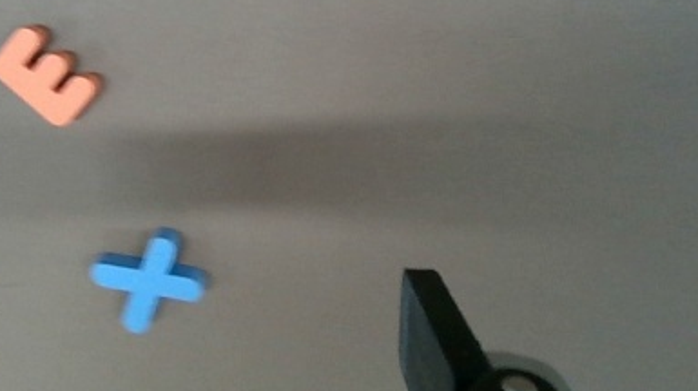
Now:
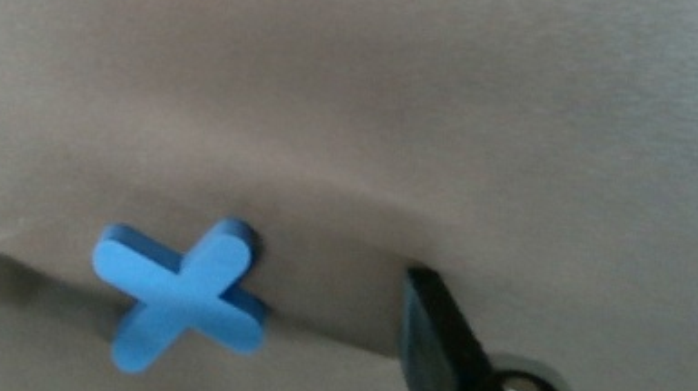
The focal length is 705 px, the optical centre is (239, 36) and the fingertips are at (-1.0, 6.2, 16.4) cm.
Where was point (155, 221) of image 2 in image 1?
[121, 244]
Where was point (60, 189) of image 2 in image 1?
[63, 245]
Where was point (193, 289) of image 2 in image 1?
[153, 274]
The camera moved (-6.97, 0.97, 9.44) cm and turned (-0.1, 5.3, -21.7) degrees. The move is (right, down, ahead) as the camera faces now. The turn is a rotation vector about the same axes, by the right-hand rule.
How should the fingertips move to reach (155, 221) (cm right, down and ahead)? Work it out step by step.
In image 1: (121, 244)
Lens distortion: small
With the camera's turn undone = (121, 244) rotated by (0.1, -5.3, 21.7) degrees = (-16, 176)
Parallax in x = -16 - 155 = -171 px
Pixels from centre = -16 - 239 = -255 px
Depth = (focal length × move right - pixels from centre × move ahead) / parallax = (705 × (-6.97) - (-255) × 9.44) / (-171) = (-4913.85 - (-2407.2)) / (-171) = -2506.65 / (-171) = 14.7 cm
Right of the camera = (x - centre x) × depth / focal length = (155 - 239) × 14.7 / 705 = -1.8 cm
Down from the camera = (y - centre y) × depth / focal length = (221 - 36) × 14.7 / 705 = 3.9 cm
Offset = (right, down, depth) - fingertips = (-1.8, 3.9, 14.7) - (-1.0, 6.2, 16.4) = (-0.8, -2.3, -1.7) cm
Would the fingertips close on that exact spot? no
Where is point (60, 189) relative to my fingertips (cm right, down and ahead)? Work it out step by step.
In image 1: (63, 245)
Lens distortion: small
With the camera's turn undone = (63, 245) rotated by (0.1, -5.3, 21.7) degrees = (-74, 156)
Parallax in x = -74 - 60 = -134 px
Pixels from centre = -74 - 239 = -313 px
Depth = (focal length × move right - pixels from centre × move ahead) / parallax = (705 × (-6.97) - (-313) × 9.44) / (-134) = (-4913.85 - (-2954.72)) / (-134) = -1959.13 / (-134) = 14.6 cm
Right of the camera = (x - centre x) × depth / focal length = (60 - 239) × 14.6 / 705 = -3.7 cm
Down from the camera = (y - centre y) × depth / focal length = (189 - 36) × 14.6 / 705 = 3.2 cm
Offset = (right, down, depth) - fingertips = (-3.7, 3.2, 14.6) - (-1.0, 6.2, 16.4) = (-2.7, -3.0, -1.8) cm
Would the fingertips close on that exact spot? no
